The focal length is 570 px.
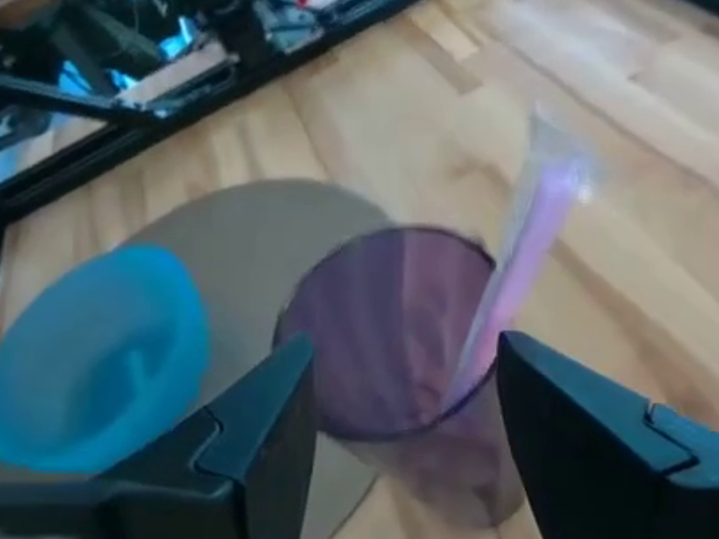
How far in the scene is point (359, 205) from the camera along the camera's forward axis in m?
0.486

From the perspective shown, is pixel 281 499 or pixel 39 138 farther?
pixel 39 138

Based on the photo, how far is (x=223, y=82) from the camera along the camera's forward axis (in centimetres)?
67.7

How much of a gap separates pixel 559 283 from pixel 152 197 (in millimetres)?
433

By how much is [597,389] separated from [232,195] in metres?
0.515

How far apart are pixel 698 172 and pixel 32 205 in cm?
69.0

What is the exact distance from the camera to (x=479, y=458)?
0.214m

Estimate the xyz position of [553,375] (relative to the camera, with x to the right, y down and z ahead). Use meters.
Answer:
(0.029, 0.016, 0.084)

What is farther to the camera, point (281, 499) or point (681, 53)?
point (681, 53)

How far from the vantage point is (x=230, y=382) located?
0.419m

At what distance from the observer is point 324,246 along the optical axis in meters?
0.471

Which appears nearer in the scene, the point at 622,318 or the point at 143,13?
the point at 622,318

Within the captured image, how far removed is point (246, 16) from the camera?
62.9 cm

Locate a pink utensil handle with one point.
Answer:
(527, 241)

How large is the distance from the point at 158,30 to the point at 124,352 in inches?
82.64

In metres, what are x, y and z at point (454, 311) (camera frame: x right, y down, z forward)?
(0.040, 0.018, 0.243)

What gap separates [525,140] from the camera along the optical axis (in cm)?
46.2

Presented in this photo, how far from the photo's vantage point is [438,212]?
0.448 meters
